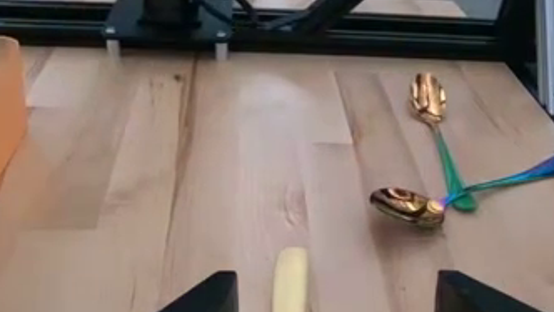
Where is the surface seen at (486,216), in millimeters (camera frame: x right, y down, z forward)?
(148, 43, 376)

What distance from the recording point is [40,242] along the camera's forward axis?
1.091 feet

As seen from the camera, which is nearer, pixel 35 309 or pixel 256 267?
pixel 35 309

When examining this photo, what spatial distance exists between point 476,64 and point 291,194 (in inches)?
11.92

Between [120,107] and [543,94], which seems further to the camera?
[543,94]

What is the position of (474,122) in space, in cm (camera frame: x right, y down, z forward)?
(17.5, -2.9, 47.8)

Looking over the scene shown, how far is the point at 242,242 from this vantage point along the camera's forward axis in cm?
34.2

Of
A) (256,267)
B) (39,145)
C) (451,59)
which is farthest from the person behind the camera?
(451,59)

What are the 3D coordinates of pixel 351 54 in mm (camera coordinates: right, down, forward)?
(78, -105, 573)

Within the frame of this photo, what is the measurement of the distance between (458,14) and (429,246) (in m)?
0.379

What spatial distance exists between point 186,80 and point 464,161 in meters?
0.258

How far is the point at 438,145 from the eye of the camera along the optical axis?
44.5 cm

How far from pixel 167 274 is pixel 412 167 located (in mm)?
208

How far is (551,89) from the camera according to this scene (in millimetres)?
504

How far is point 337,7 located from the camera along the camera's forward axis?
0.560m

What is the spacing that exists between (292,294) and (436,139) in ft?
0.718

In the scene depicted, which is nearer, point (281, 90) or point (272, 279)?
point (272, 279)

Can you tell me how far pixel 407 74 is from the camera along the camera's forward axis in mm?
546

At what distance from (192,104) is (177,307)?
400 millimetres

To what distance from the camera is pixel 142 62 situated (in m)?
0.532

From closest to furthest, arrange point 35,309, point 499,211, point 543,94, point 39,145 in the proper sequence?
point 35,309
point 499,211
point 39,145
point 543,94

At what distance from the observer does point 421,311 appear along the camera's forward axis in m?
0.304

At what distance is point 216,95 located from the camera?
49.0cm
